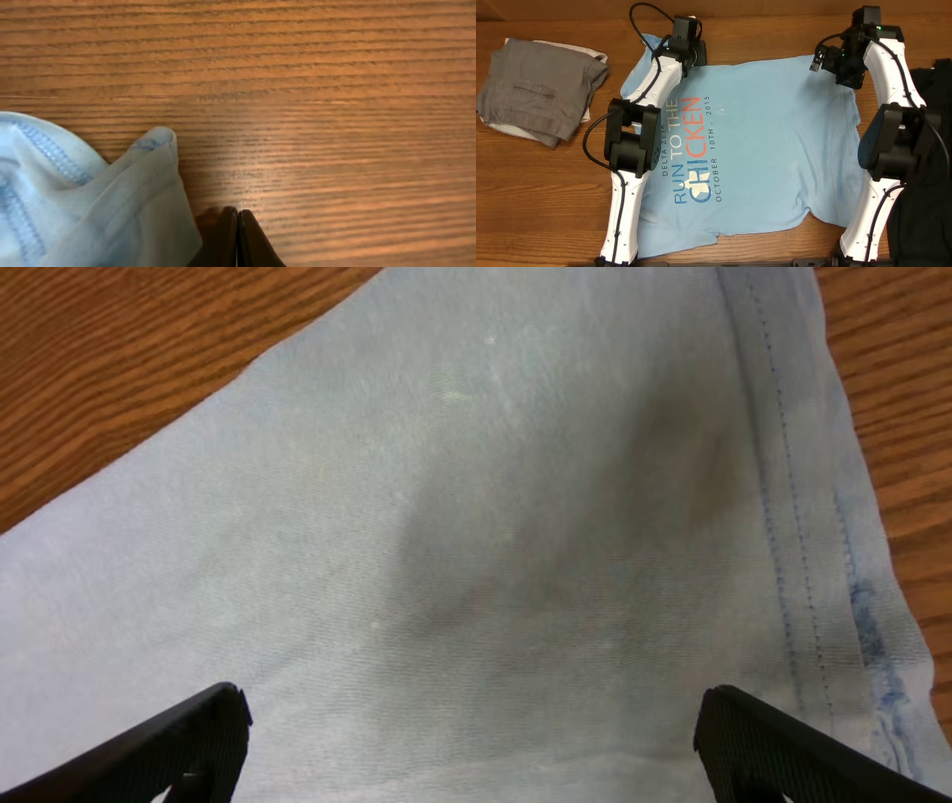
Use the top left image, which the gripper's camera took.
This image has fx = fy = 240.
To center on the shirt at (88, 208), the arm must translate left.
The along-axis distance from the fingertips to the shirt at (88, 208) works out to 0.5 centimeters.
